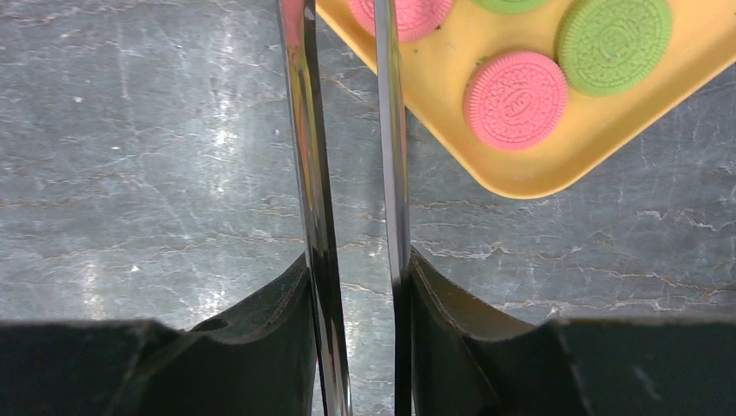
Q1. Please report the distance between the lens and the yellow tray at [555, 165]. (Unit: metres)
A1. about 0.183 meters

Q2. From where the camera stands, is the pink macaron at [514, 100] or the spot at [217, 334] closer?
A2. the spot at [217, 334]

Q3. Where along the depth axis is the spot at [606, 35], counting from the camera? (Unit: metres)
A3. about 0.154 meters

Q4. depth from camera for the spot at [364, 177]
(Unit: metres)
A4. about 0.193 meters

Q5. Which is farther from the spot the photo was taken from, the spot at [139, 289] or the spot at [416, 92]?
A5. the spot at [139, 289]

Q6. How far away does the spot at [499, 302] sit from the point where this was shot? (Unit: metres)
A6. about 0.229 meters

